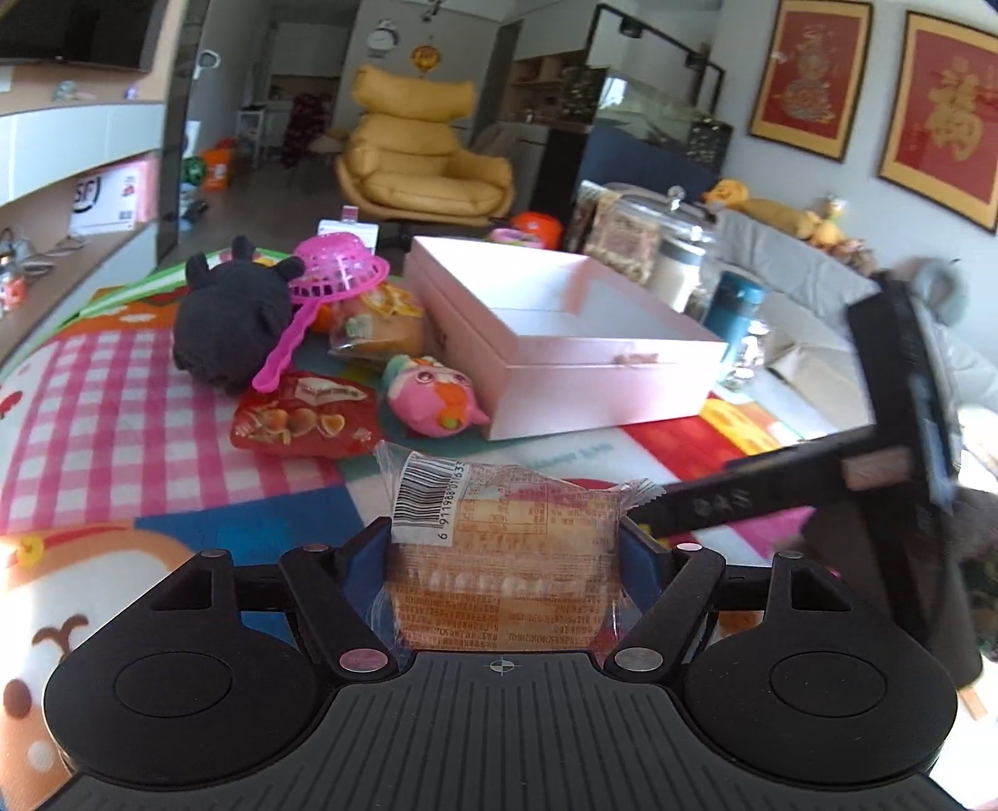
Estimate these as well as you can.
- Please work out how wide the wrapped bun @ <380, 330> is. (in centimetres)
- approximately 6.1 cm
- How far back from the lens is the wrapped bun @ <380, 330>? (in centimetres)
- approximately 28.3 cm
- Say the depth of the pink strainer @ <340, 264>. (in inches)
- approximately 11.4 in
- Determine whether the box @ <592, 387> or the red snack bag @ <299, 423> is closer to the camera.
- the red snack bag
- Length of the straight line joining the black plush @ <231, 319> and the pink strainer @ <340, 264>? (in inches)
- approximately 3.7 in
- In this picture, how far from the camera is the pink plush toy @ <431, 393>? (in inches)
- approximately 9.5 in
